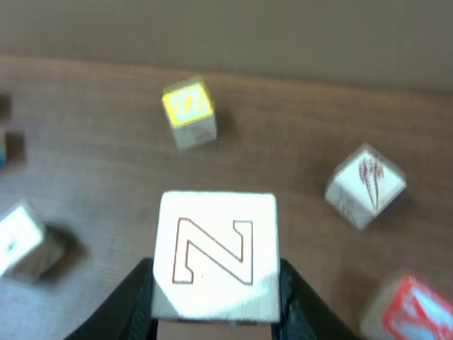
Quick check: width of the yellow-faced cube at (188, 103)? A grasp on the yellow-faced cube at (188, 103) requires a jaw opening of about 3.0 centimetres.
Length of the yellow-faced cube at (188, 103)? The estimate for the length of the yellow-faced cube at (188, 103) is 4.6 centimetres.
What's the range from the camera to the yellow-faced cube at (188, 103)? In this image, the depth of the yellow-faced cube at (188, 103) is roughly 23.3 centimetres.
